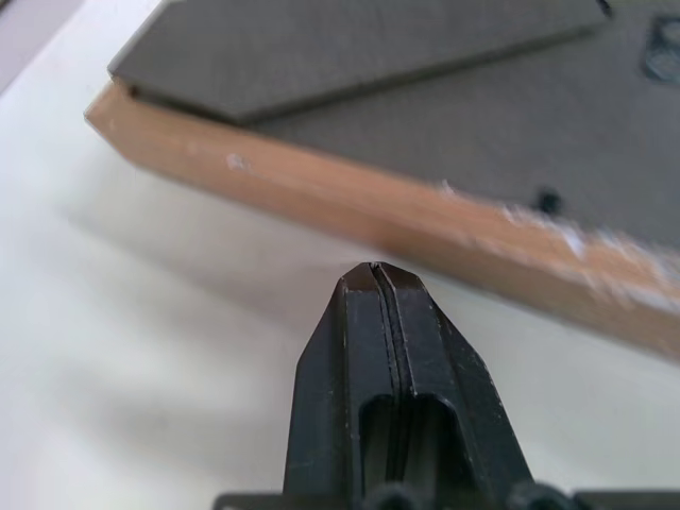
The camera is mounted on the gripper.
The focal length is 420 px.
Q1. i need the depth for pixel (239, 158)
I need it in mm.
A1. 92

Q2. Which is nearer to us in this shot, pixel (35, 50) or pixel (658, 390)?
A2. pixel (658, 390)

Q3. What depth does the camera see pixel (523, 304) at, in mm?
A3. 91

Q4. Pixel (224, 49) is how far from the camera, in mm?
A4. 101

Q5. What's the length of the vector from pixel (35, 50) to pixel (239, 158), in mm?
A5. 142

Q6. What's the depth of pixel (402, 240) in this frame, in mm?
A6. 87

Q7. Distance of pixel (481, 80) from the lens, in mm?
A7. 97

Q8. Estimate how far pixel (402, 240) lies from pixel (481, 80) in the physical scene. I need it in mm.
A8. 44

